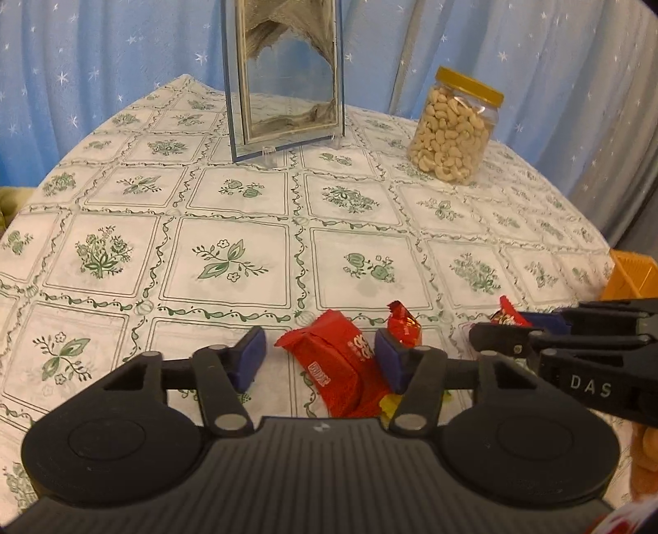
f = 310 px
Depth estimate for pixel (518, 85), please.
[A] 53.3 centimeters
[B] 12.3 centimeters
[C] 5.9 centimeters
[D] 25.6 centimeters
[A]
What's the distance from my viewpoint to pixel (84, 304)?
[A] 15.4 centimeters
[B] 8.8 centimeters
[A]
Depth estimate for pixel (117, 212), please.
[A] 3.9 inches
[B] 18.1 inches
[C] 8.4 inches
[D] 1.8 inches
[C]
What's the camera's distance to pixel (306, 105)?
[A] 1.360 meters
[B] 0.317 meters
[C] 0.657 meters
[B]
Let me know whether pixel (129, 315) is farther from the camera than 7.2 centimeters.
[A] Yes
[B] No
[A]
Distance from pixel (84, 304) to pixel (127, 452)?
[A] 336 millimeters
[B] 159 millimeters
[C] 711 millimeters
[B]
